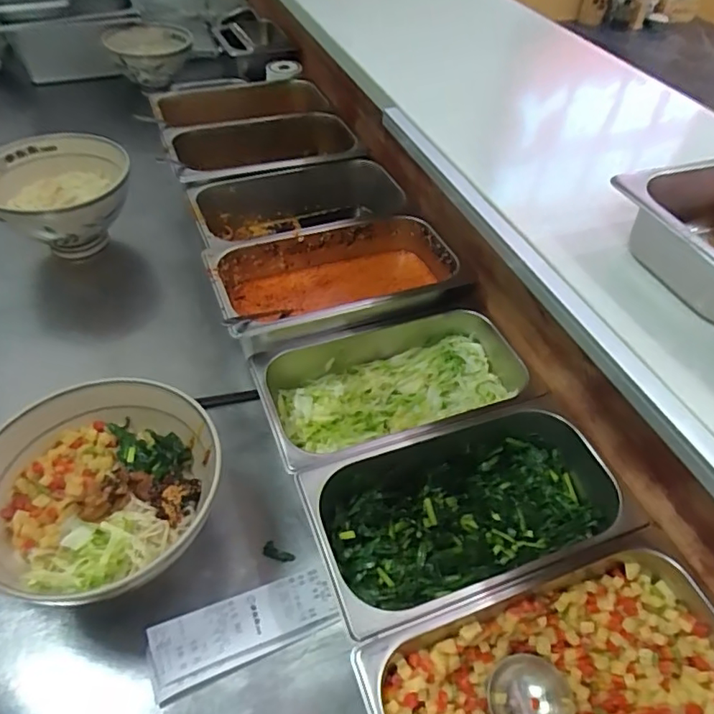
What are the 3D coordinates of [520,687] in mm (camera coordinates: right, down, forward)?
(150, 304, 507)

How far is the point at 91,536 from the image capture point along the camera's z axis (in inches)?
20.11

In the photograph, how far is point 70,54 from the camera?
1159mm

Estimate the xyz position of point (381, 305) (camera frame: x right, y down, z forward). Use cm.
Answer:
(3.1, -6.5, 69.4)

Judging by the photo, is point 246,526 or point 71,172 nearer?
point 246,526

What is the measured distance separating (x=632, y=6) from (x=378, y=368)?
7.595 ft

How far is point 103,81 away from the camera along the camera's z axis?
3.825 ft

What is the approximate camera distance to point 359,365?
735 mm

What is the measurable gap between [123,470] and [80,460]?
5.1cm

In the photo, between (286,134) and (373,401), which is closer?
(373,401)

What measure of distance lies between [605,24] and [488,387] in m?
2.317

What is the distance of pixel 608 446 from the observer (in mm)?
592

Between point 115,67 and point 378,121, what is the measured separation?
2.065ft

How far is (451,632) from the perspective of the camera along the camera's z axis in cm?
49.0

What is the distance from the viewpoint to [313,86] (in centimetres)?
104.3

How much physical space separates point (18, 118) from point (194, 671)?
1.287 meters

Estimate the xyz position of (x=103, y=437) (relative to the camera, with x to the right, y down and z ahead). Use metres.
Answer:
(-0.267, 0.085, 0.582)

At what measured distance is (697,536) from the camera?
50.9 centimetres

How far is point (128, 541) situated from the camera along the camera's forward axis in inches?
20.16

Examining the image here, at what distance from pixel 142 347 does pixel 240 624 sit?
448mm

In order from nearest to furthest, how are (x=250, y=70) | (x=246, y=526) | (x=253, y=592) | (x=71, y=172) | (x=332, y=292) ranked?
1. (x=253, y=592)
2. (x=246, y=526)
3. (x=332, y=292)
4. (x=71, y=172)
5. (x=250, y=70)

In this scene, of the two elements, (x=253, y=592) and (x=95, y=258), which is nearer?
(x=253, y=592)

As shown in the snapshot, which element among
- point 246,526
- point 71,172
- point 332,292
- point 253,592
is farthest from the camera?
point 71,172
